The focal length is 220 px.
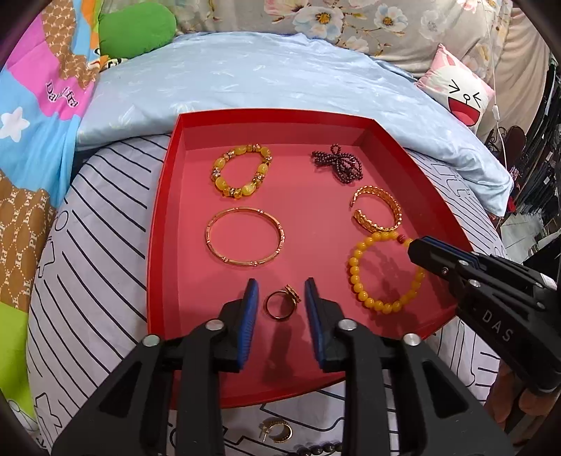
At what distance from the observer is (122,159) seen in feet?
0.66

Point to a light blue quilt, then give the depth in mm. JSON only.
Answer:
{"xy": [263, 81], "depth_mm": 292}

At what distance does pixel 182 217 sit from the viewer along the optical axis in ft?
0.55

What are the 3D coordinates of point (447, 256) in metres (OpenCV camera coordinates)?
(0.108, 0.019, 0.108)

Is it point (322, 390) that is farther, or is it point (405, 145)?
point (405, 145)

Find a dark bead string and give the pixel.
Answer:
[338, 162]

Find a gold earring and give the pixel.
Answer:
(276,433)

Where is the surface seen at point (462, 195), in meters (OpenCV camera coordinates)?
(0.315, -0.056, 0.272)

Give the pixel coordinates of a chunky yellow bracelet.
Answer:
(242,172)

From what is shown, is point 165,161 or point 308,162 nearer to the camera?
point 165,161

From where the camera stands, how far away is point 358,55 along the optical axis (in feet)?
2.18

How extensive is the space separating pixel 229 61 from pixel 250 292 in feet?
1.56

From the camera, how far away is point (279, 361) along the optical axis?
119 millimetres

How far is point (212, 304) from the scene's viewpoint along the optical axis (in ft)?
0.44

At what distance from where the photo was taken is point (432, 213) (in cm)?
17.7

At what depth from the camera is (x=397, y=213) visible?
20.3 centimetres

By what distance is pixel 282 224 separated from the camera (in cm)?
18.1

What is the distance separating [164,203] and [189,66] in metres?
0.37

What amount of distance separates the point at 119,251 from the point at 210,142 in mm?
149

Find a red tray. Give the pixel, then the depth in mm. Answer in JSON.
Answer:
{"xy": [164, 196], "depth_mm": 134}

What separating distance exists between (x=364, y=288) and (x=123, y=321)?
0.602ft

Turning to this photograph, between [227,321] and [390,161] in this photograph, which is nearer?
[227,321]

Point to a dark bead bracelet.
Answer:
[317, 448]
